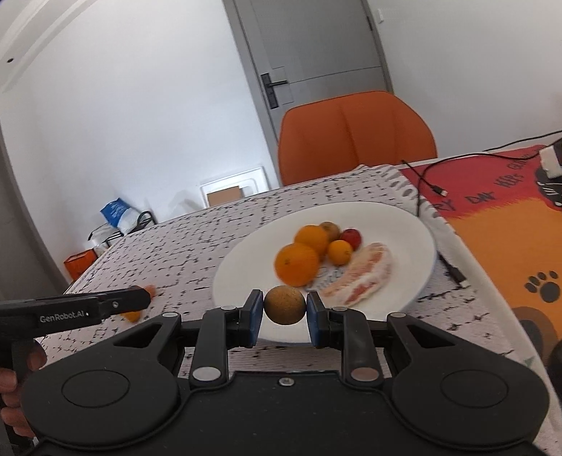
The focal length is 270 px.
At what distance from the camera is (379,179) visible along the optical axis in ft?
1.430

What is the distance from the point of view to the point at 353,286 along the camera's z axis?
20.9cm

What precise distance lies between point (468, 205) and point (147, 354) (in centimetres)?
38.7

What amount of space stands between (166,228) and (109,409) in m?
0.568

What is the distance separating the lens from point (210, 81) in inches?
59.49

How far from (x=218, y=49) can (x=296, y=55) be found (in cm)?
49.7

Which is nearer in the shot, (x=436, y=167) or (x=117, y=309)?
(x=117, y=309)

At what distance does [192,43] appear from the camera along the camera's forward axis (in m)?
1.386

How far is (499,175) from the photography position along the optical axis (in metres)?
0.349

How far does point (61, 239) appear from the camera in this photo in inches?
81.05

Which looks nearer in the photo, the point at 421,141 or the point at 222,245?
the point at 222,245

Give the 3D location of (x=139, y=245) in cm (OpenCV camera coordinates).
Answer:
(-30.2, 3.6, 52.0)

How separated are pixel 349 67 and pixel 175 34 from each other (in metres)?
1.164

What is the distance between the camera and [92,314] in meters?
0.139

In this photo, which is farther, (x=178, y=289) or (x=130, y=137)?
(x=130, y=137)

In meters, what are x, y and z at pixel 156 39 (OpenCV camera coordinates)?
(-0.854, -1.285, 1.359)

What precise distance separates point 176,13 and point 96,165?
130.8cm

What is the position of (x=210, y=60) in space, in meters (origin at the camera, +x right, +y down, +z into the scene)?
(-0.454, -1.074, 1.445)

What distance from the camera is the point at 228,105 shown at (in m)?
1.583

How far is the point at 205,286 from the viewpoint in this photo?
310 mm

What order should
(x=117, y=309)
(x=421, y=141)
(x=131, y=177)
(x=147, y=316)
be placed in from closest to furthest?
(x=117, y=309) < (x=147, y=316) < (x=421, y=141) < (x=131, y=177)

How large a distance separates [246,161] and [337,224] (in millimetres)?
1531

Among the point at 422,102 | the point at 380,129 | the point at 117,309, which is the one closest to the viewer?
the point at 117,309
